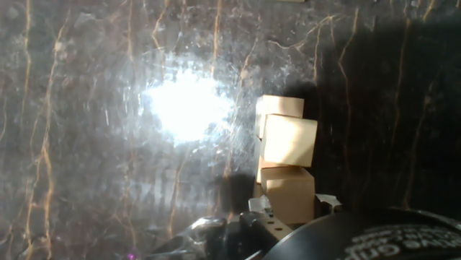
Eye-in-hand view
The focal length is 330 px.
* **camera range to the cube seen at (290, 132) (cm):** 20.1
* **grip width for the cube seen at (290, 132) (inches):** 1.2
